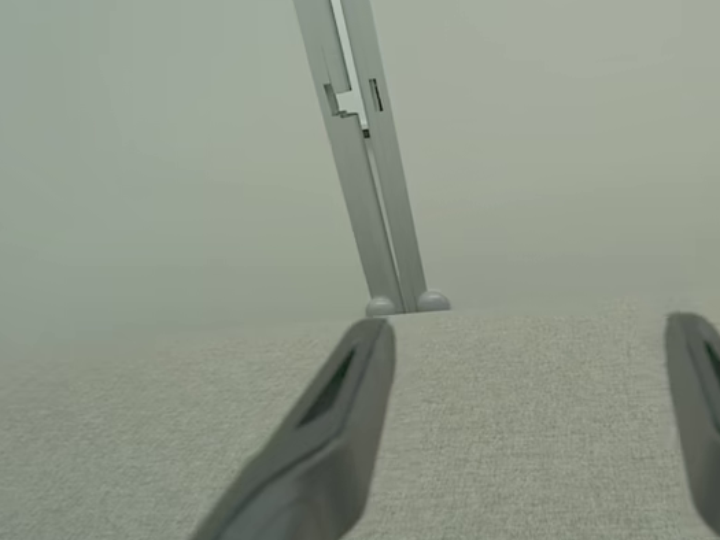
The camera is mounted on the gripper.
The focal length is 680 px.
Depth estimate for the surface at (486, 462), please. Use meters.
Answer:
~0.319m
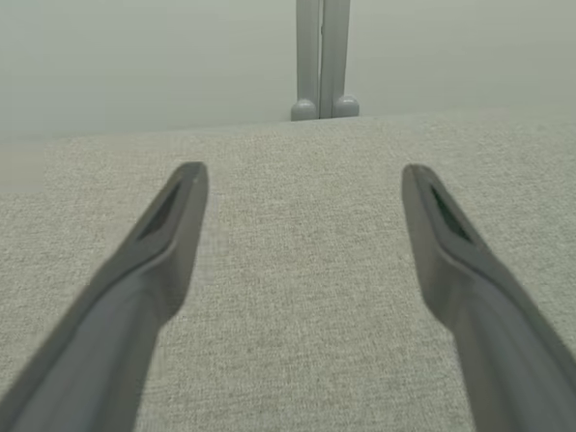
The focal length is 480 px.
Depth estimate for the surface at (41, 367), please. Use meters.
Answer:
~0.064m
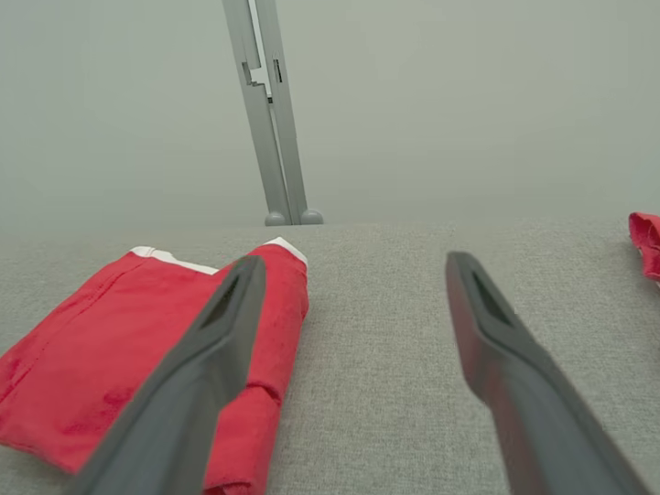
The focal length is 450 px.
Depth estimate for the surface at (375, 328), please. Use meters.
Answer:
~0.311m
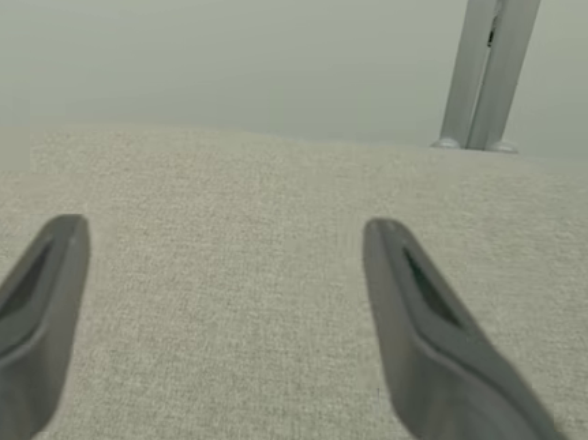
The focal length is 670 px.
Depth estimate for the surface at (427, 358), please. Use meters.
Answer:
~0.083m
